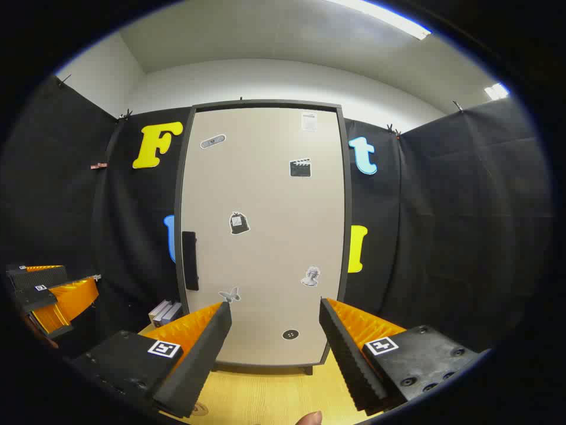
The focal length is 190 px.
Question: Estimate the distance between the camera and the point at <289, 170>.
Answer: Approx. 0.352 metres

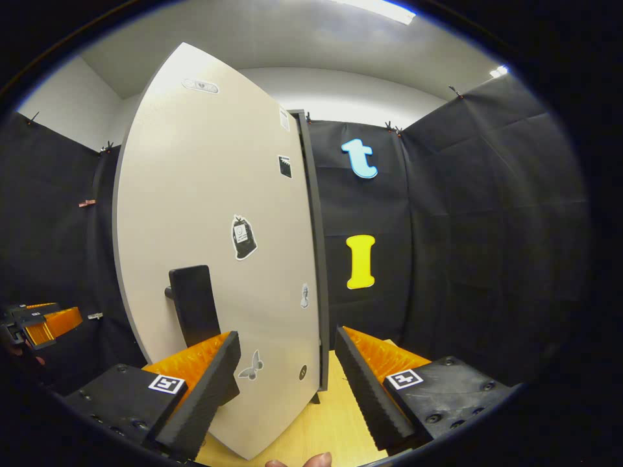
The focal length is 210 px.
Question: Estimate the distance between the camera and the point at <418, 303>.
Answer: Approx. 0.882 metres

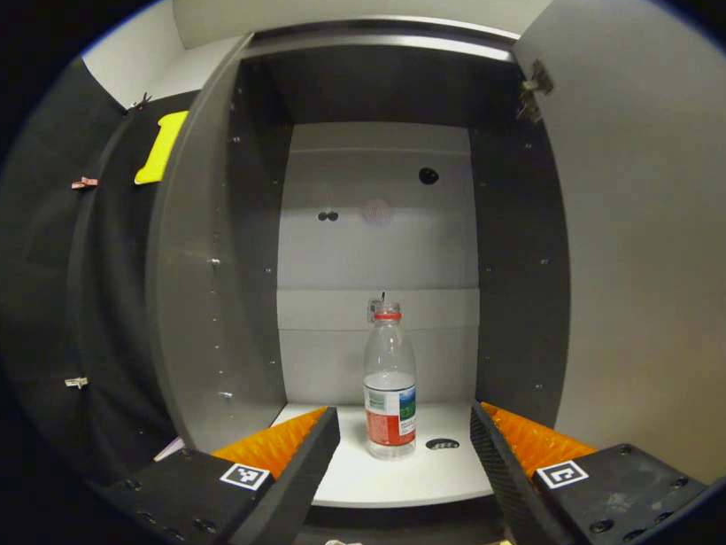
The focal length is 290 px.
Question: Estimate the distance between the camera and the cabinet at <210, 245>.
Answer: Approx. 0.267 metres

